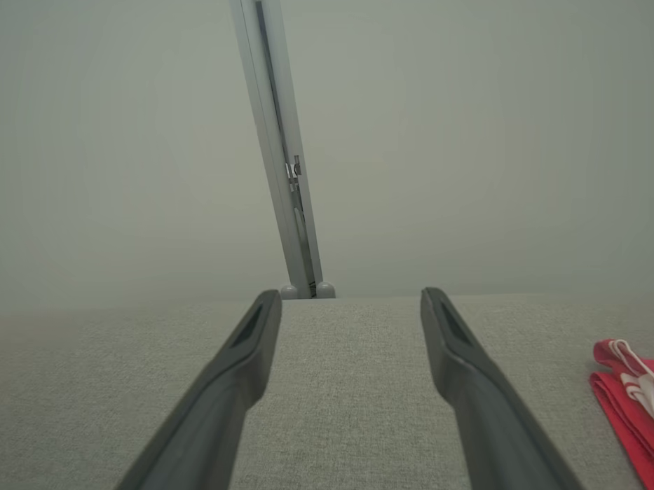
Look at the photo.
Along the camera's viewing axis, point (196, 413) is 2.5in out.
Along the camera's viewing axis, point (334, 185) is 25.0in out.
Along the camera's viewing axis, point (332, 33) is 21.4in out.
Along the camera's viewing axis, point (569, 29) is 18.3in out.
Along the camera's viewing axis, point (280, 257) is 27.7in out.
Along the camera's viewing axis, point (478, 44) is 19.7in out.
